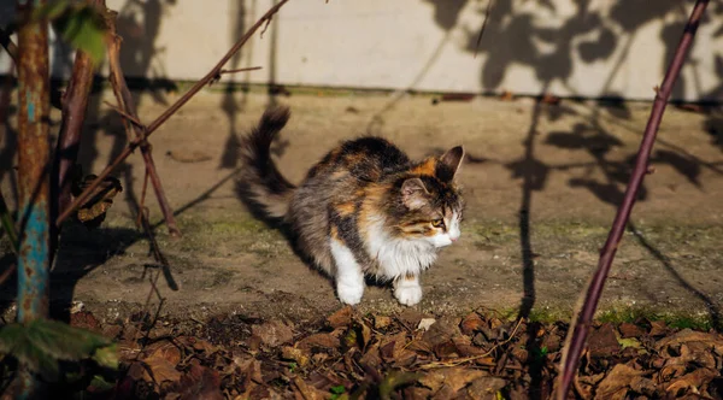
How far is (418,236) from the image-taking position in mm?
3557

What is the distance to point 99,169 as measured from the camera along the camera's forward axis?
4.94m

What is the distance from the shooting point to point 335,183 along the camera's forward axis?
3771mm

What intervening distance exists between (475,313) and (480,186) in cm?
152

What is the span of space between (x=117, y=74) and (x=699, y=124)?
183 inches

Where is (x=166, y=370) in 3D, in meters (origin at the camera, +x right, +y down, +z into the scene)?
(-0.71, 0.62, 3.10)

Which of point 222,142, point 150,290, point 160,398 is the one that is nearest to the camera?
point 160,398

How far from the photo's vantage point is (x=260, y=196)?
420cm

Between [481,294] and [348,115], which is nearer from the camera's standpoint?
[481,294]

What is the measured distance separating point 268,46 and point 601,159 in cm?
250

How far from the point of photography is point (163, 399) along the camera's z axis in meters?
3.01

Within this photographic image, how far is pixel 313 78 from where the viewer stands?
20.7 ft

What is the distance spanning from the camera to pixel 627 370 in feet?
10.6

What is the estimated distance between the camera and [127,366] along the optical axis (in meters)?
3.08

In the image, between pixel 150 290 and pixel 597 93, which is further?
pixel 597 93

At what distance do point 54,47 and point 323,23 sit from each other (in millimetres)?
1919

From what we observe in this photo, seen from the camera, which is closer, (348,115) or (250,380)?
(250,380)

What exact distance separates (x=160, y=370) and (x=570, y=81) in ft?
13.8

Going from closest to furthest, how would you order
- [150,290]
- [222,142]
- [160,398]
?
[160,398] → [150,290] → [222,142]

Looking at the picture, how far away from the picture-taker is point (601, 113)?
6.15 m

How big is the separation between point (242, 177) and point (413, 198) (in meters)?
1.25

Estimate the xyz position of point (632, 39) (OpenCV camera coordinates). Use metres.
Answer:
(1.98, -1.18, 6.21)

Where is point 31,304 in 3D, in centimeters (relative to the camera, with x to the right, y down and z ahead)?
(-99, 31, 254)
